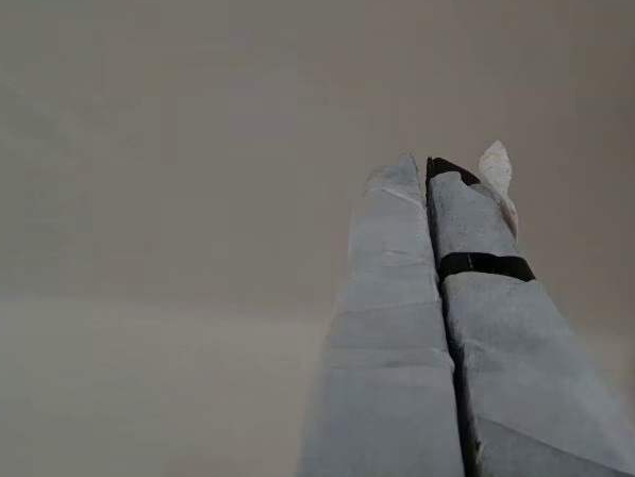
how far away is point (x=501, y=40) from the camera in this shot 32.4 centimetres
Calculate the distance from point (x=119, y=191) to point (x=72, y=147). 4.1 centimetres
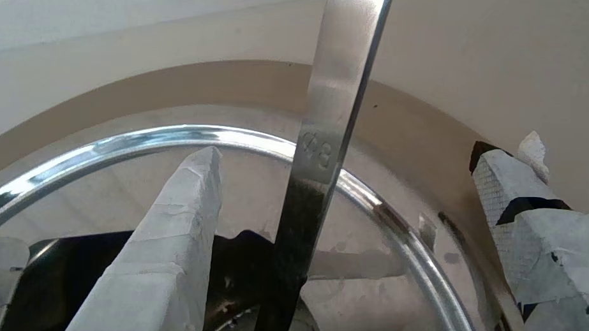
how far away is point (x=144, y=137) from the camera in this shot 17.1 centimetres
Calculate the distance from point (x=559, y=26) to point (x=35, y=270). 21.7 centimetres
